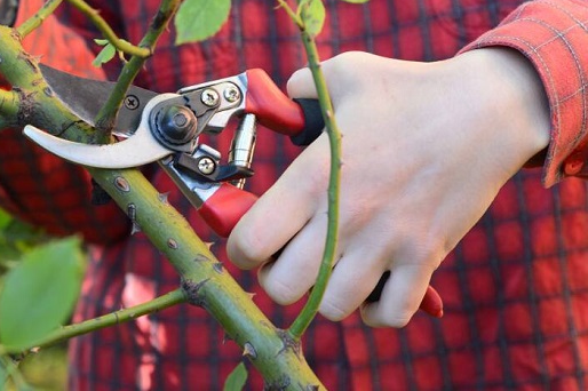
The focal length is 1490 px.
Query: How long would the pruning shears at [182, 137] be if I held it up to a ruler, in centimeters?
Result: 21.1 cm
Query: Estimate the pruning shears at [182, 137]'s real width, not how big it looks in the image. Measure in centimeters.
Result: 5.4 cm
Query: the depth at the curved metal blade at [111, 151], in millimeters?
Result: 657 mm
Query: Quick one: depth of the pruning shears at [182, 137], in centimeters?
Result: 70.1 cm
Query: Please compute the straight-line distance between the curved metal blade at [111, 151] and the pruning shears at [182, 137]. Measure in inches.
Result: 2.2 in
